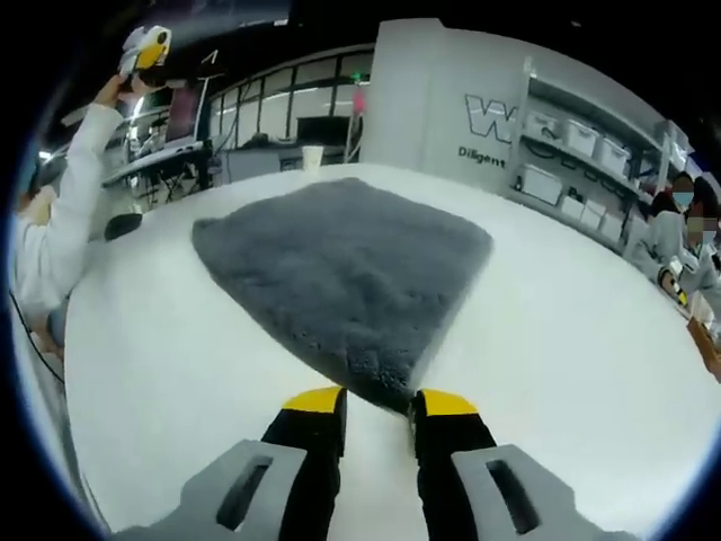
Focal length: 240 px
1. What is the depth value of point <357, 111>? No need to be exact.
Point <357, 111> sits about 2117 millimetres away.
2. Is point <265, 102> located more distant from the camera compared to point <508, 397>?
yes
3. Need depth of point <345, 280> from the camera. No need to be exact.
Depth: 196 millimetres.
